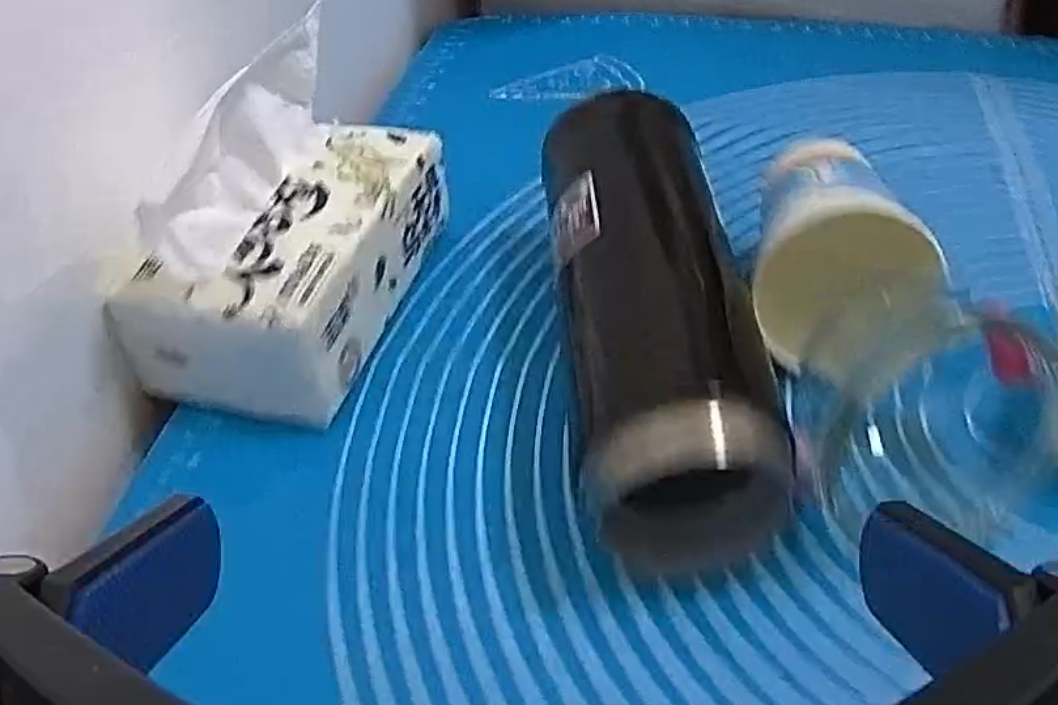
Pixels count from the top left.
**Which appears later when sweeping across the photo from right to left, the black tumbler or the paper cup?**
the black tumbler

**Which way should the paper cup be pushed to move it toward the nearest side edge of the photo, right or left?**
right

